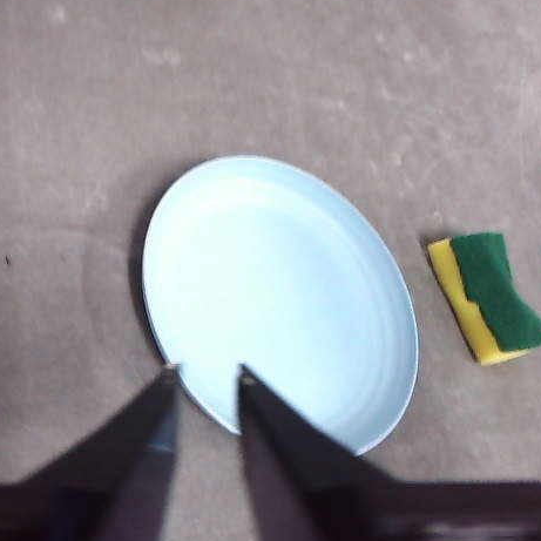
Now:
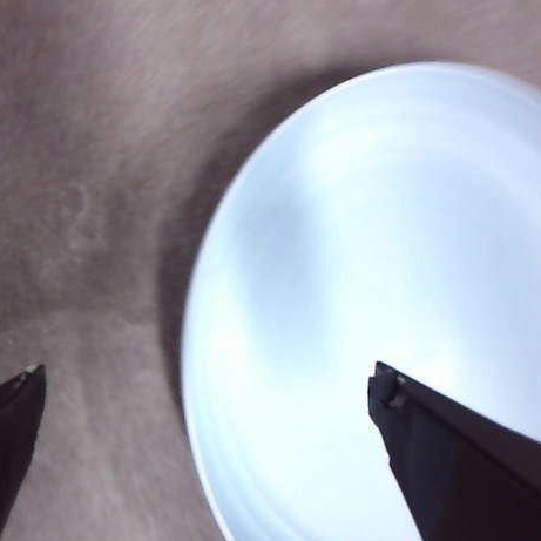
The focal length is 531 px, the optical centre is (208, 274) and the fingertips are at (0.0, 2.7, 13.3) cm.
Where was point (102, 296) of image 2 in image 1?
[100, 230]
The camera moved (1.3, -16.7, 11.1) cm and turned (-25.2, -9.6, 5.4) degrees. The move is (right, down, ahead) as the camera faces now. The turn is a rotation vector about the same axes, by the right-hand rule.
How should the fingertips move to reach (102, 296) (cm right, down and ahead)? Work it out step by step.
Same point in image 1: (100, 230)
Lens distortion: small
Corrected for the turn = (100, 230) rotated by (25.2, 9.6, -5.4) degrees = (167, -20)
Disparity in y = -20 - 296 = -316 px
Pixels from centre = -20 - 274 = -294 px
Depth = (focal length * move down - pixels from centre * move ahead) / disparity = (531 * (-16.7) - (-294) * 11.1) / (-316) = (-8867.7 - (-3263.4)) / (-316) = -5604.3 / (-316) = 17.7 cm
Right of the camera = (x - centre x) * depth / focal length = (102 - 208) * 17.7 / 531 = -3.5 cm
Down from the camera = (y - centre y) * depth / focal length = (296 - 274) * 17.7 / 531 = 0.7 cm
From the fingertips = (right, down, depth) - fingertips = (-3.5, 0.7, 17.7) - (0.0, 2.7, 13.3) = (-3.5, -2.0, 4.4) cm
Between the fingers? no
